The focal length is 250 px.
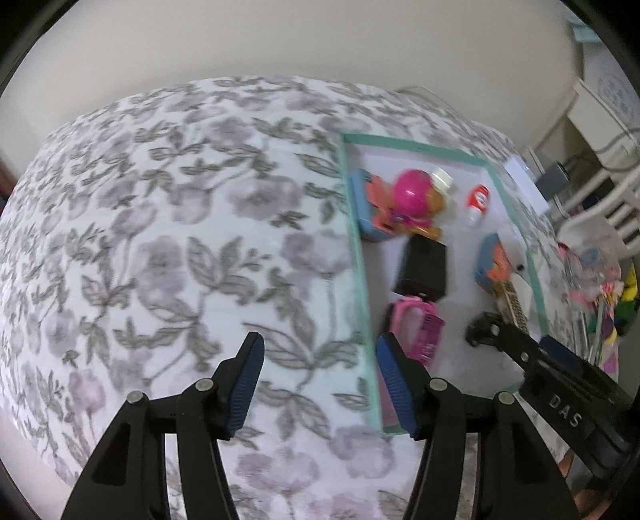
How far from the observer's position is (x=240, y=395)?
3.02 inches

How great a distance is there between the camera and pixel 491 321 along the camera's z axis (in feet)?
0.586

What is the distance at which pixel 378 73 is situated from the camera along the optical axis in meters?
0.342

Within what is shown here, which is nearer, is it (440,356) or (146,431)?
(146,431)

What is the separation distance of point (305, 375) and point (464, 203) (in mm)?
270

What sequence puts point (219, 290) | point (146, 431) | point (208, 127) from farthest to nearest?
point (208, 127), point (219, 290), point (146, 431)

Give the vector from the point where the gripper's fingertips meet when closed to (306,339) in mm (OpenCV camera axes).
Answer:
(-10, 17, 61)

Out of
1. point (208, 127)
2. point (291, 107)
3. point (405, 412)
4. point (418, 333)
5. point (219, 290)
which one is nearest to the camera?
point (405, 412)

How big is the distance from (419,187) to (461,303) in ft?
0.413

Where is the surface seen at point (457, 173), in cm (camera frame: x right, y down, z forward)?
(19.2, -14.1, 27.9)

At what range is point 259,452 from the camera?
0.154 metres

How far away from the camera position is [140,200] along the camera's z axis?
22.0 cm

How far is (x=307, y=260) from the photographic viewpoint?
0.216 meters

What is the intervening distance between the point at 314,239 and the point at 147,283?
0.543 ft

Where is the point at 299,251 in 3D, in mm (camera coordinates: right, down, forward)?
(-17, -21, 218)

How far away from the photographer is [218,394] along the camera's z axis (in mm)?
70

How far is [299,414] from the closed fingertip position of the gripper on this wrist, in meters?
0.086

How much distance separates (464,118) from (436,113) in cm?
8.4

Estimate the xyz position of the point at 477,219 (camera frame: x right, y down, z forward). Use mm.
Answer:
(186, -64, 238)

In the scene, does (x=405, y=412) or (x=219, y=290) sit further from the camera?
(x=219, y=290)

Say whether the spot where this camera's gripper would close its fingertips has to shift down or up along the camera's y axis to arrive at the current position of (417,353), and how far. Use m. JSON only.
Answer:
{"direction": "down", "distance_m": 0.025}

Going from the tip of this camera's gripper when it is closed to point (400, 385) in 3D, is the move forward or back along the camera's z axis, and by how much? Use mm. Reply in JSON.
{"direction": "back", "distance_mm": 49}

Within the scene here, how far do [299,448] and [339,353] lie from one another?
87 mm

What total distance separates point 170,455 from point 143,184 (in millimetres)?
293

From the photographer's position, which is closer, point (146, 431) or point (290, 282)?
point (146, 431)

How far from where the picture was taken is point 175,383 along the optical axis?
0.541 feet

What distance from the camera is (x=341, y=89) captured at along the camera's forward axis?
32.8 cm
